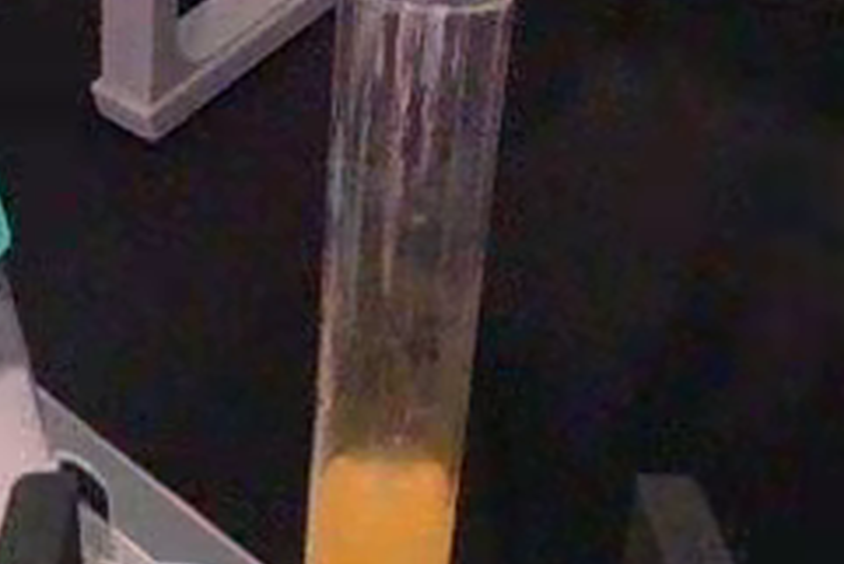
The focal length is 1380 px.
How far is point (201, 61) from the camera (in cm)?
41.7
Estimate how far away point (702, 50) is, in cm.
41.5
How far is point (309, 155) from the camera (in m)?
0.397
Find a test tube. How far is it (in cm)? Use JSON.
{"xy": [422, 8], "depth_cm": 13.7}
